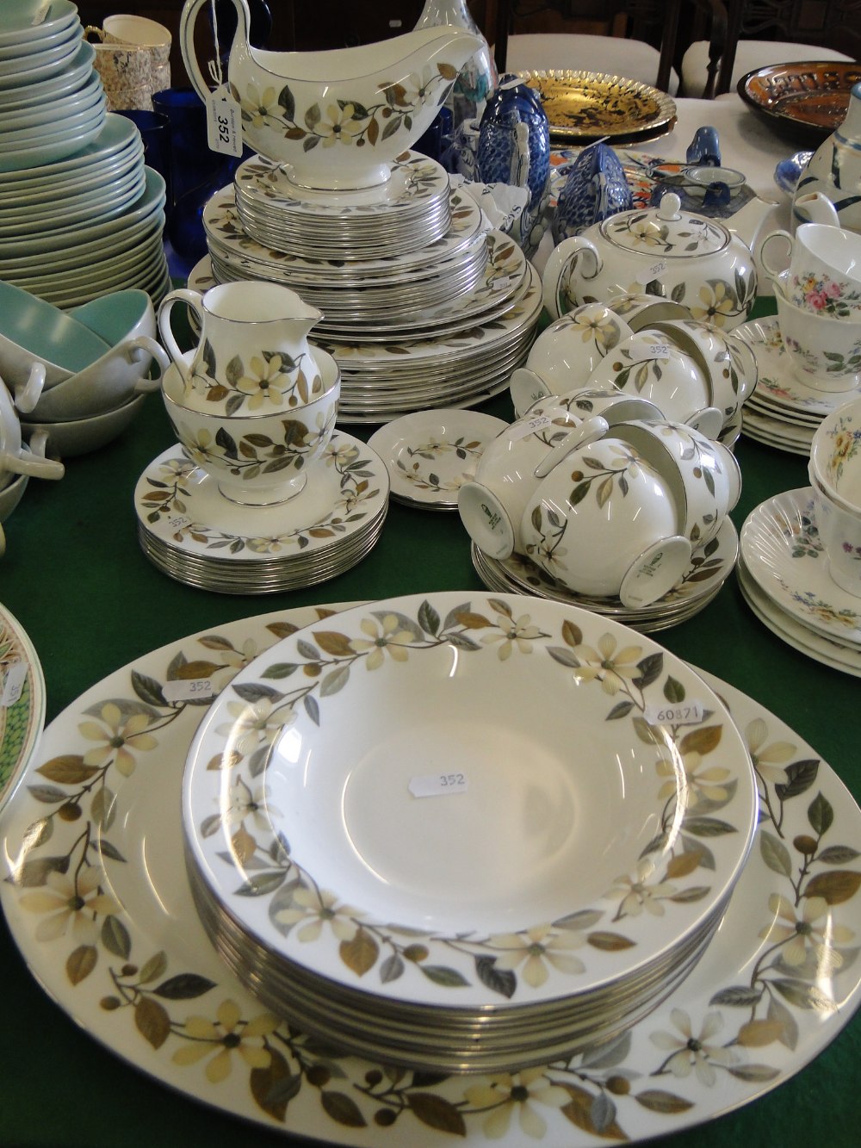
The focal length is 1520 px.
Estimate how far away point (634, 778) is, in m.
0.93
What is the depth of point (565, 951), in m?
0.83
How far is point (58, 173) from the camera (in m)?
1.38
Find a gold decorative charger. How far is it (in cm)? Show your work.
Pixel: (601, 106)
Edges: (522, 78), (674, 118)
Apparent size = √((674 - 522)² + (118 - 78)²) = 157 px
Physical size ≈ 22.0 cm
Depth = focal length · physical size / apparent size = 1520 · 22.0 / 157 = 213.0 cm
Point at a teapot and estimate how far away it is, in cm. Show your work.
Pixel: (660, 261)
Edges: (546, 268), (752, 256)
Apparent size = √((752 - 546)² + (268 - 256)²) = 206 px
Physical size ≈ 18.8 cm
Depth = focal length · physical size / apparent size = 1520 · 18.8 / 206 = 138.7 cm
